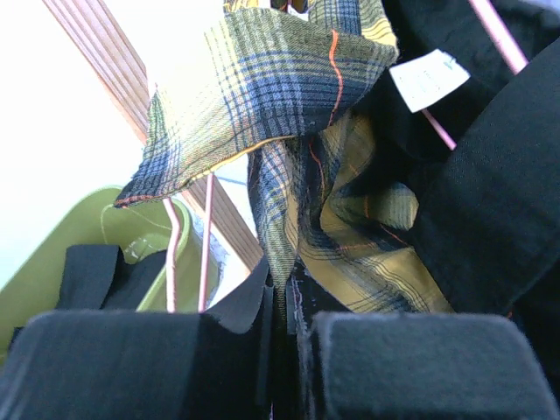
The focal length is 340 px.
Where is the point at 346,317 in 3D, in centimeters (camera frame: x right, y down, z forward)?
(0.6, 1.0, 3.4)

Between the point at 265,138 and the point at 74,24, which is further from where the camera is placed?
the point at 74,24

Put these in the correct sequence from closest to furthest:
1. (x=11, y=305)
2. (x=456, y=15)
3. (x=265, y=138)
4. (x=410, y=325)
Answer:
(x=410, y=325) → (x=265, y=138) → (x=456, y=15) → (x=11, y=305)

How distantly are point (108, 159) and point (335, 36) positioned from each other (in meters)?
0.767

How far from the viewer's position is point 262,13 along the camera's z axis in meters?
0.105

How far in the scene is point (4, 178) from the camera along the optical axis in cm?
60.4

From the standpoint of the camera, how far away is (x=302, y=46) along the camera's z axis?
0.359 ft

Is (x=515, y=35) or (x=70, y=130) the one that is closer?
(x=515, y=35)

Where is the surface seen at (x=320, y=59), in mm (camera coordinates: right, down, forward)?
(12, -51, 113)

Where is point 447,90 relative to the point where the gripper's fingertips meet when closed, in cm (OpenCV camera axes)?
(8.6, -8.3, 2.8)

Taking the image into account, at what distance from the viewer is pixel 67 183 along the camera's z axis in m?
0.699

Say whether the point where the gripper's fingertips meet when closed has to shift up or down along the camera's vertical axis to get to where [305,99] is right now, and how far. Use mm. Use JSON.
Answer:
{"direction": "up", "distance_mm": 56}

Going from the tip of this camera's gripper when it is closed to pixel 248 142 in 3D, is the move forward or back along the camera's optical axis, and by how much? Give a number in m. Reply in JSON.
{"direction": "back", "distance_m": 0.040}

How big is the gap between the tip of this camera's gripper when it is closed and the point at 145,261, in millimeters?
521

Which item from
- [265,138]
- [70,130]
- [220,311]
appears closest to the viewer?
[220,311]

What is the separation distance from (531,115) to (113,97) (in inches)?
11.28

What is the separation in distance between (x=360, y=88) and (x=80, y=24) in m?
0.229

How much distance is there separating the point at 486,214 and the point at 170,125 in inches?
5.02

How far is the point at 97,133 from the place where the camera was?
2.378 feet

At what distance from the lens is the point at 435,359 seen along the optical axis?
0.031 metres

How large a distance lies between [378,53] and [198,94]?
69mm

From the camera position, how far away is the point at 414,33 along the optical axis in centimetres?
20.0

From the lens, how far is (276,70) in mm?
106

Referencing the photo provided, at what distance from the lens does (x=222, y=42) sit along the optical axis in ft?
0.351

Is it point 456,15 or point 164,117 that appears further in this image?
point 456,15

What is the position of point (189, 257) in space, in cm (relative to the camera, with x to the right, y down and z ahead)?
(-14.1, 6.6, 51.4)

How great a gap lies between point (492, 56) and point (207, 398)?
194 millimetres
